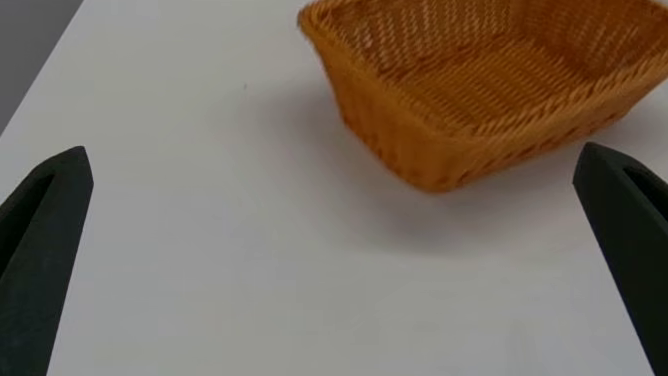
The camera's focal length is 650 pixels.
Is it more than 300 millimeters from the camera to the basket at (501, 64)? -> yes
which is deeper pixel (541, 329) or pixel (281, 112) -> Depth comparison of pixel (541, 329) and pixel (281, 112): the farther is pixel (281, 112).
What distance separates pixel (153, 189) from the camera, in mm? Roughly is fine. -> The photo places pixel (153, 189) at a depth of 464 millimeters.
